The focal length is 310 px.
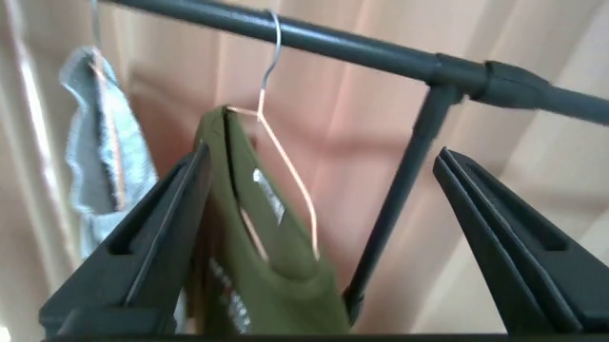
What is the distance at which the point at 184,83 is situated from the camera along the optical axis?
482 millimetres

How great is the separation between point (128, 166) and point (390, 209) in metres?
0.261

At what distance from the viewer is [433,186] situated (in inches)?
20.87

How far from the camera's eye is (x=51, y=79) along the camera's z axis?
1.611 ft

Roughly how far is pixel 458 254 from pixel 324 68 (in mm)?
436

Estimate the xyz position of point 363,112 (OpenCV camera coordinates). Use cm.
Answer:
(9.0, -9.4, 47.8)

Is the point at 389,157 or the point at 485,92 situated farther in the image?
the point at 389,157

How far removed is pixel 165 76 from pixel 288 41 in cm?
30.7

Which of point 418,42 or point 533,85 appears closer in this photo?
point 533,85

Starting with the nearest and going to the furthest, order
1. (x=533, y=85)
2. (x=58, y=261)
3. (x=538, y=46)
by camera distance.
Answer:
(x=533, y=85), (x=538, y=46), (x=58, y=261)

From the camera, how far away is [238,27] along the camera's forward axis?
0.257 metres

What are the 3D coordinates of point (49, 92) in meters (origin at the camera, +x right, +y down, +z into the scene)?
(-0.419, -0.134, 0.504)

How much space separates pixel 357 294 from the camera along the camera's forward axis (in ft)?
1.258

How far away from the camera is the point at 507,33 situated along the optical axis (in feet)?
1.330

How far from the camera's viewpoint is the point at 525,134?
46.7cm

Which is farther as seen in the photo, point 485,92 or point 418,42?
point 418,42

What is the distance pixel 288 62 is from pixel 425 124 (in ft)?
0.816

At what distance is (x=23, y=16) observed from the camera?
1.462 feet

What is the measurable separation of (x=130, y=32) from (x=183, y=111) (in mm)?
135

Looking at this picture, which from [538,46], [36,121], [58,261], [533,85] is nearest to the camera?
[533,85]

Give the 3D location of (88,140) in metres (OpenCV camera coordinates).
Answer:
(-0.233, -0.037, 0.334)

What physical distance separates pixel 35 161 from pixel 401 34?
70.5cm

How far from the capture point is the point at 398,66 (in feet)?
0.831
